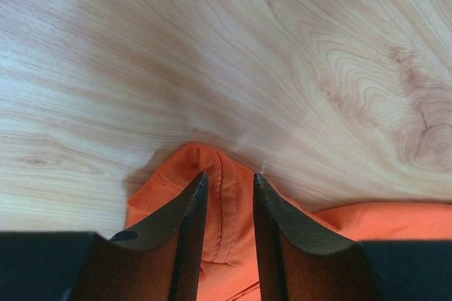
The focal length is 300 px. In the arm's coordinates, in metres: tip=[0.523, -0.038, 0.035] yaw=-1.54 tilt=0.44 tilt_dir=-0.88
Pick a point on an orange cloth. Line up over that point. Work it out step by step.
Orange cloth: pixel (229, 290)
Going straight down, the gripper lands at: (221, 164)
Offset right in the picture: about 0.006 m
Offset up in the picture: about -0.139 m
Picture right, in the arm's axes = (cos(yaw), sin(yaw)) = (cos(-1.54), sin(-1.54)) = (0.031, -1.000)
Picture up, in the arm's axes = (-sin(yaw), cos(yaw)) = (1.000, 0.031)
Move = offset right * picture right + offset up * picture up = 0.006 * (0.031, -1.000) + (-0.139) * (1.000, 0.031) = (-0.139, -0.010) m
Goal = tip + move = (0.523, -0.038) + (-0.139, -0.010) = (0.384, -0.048) m
Distance to move = sqrt((-0.139)^2 + (-0.010)^2) = 0.139 m
Lined up to begin with (within 0.02 m)? 0.139 >= 0.02, so no
